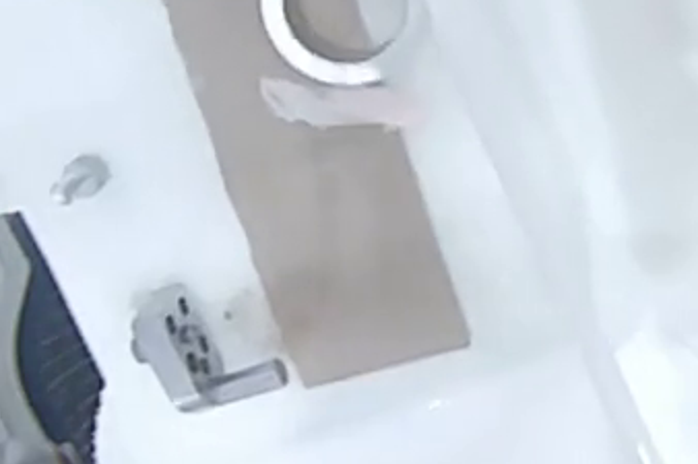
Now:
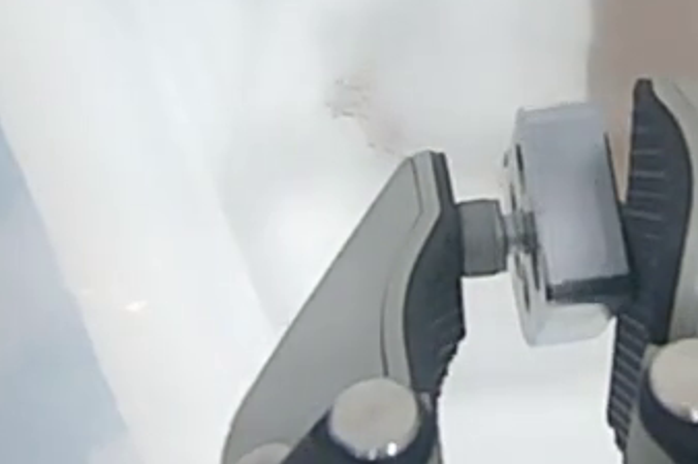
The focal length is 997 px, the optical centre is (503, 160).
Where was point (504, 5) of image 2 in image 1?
[202, 239]
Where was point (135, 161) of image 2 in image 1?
hidden
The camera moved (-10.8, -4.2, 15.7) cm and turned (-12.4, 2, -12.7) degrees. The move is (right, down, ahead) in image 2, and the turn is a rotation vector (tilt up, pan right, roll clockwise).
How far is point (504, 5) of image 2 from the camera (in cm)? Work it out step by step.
In image 1: (202, 239)
Lens distortion: small
With the camera's turn undone = (202, 239) rotated by (12.4, -2, 12.7) degrees = (173, -51)
Disparity in x = 173 - 504 = -331 px
Pixels from centre = 173 - 503 = -330 px
Depth = (focal length * move right - pixels from centre * move ahead) / disparity = (997 * (-10.8) - (-330) * 15.7) / (-331) = (-10767.6 - (-5181)) / (-331) = -5586.6 / (-331) = 16.9 cm
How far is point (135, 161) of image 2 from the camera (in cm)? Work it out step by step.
In image 1: hidden, so can't triangulate
Depth ≈ 17.8 cm
